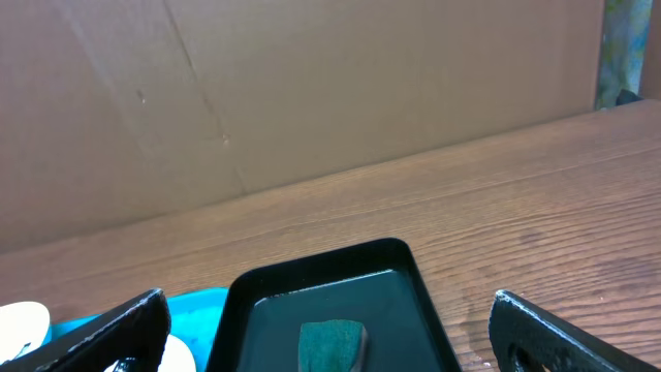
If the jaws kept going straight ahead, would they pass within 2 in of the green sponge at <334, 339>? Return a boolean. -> False
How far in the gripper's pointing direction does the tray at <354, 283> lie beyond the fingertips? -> About 20.7 cm.
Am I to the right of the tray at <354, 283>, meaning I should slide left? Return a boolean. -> False
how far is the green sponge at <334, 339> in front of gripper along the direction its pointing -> About 11.8 cm.
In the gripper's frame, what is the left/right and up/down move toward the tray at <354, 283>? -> 2.7 cm right; 17.1 cm down.
